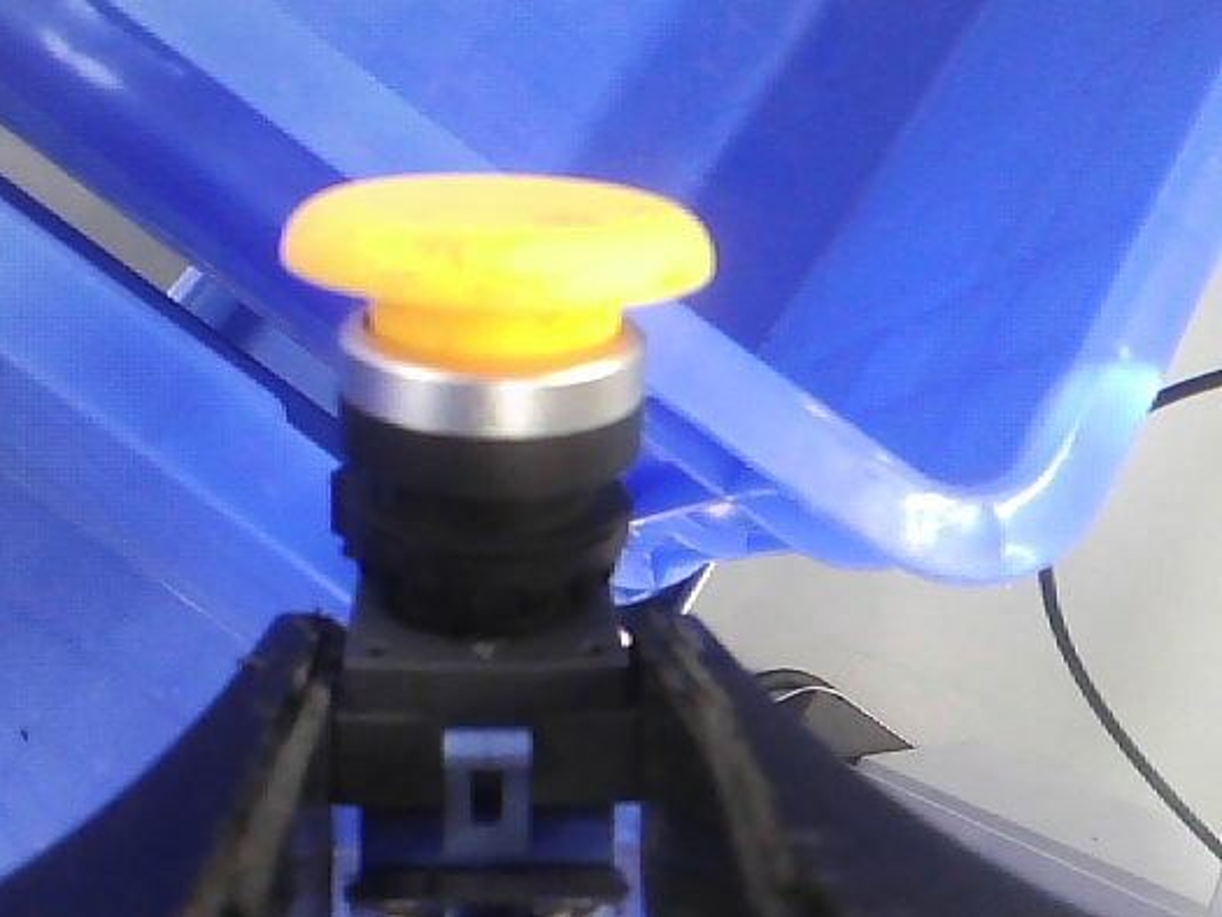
Query: What is the depth value of the yellow button @ (489,273)?
Result: 9.6 cm
Query: I'm curious how long the yellow button @ (489,273) is.
Result: 3.8 cm
